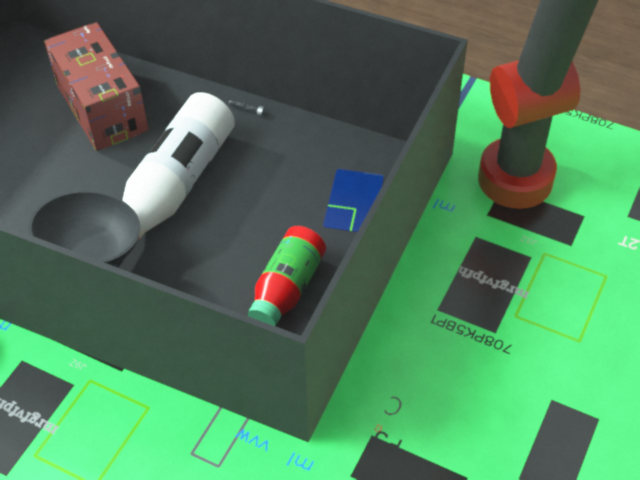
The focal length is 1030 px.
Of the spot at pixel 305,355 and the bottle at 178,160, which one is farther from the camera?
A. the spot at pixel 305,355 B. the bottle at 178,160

B. the bottle at 178,160

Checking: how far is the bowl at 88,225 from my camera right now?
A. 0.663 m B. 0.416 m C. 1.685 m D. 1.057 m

D. 1.057 m

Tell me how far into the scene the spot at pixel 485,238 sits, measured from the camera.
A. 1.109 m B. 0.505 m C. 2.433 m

A. 1.109 m

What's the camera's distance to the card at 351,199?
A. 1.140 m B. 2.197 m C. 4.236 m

A. 1.140 m

